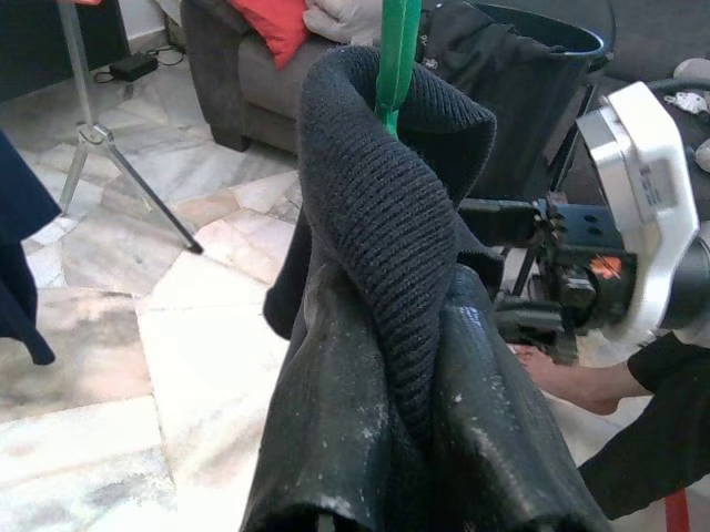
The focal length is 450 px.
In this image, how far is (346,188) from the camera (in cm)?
6.9

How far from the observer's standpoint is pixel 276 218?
51.18 inches

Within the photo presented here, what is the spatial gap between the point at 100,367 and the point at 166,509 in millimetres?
332

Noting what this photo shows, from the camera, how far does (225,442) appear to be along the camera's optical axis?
32.58 inches

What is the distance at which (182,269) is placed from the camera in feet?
3.66

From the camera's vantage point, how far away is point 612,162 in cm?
15.4

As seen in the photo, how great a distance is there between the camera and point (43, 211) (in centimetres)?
63.5

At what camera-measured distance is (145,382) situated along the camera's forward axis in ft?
2.92

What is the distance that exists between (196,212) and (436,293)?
1.31m

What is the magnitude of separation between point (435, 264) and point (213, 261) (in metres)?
1.15

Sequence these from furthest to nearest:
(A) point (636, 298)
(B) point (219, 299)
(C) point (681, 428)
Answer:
(B) point (219, 299)
(C) point (681, 428)
(A) point (636, 298)

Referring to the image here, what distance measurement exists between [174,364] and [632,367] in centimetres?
85.4

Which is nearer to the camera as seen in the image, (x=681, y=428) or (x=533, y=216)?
(x=533, y=216)

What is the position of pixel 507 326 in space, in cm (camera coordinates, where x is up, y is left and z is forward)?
(-2.5, -6.4, 18.7)

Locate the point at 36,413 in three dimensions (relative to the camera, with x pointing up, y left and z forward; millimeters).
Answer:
(-276, 598, 823)

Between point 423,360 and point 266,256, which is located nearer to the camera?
point 423,360

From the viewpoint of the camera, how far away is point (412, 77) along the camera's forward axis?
9.1cm

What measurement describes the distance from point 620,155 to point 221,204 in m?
1.27

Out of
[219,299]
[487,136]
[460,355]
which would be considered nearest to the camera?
[460,355]

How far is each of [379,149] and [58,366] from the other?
104.9cm

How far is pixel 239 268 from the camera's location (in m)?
1.14

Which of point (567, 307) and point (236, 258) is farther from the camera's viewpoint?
point (236, 258)

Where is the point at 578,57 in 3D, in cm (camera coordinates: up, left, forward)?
(31.2, -33.1, 65.7)
